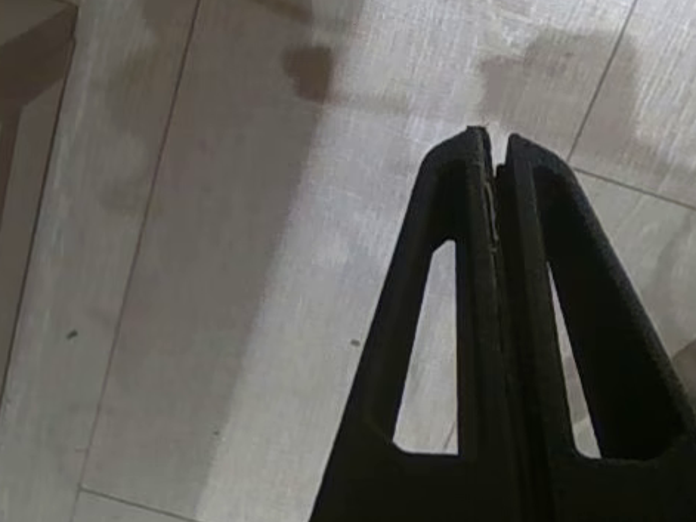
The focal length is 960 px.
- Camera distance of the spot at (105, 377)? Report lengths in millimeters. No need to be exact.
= 531
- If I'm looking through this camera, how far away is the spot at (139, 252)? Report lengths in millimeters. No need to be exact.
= 495
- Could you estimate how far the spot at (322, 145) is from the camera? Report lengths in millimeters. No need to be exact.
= 462
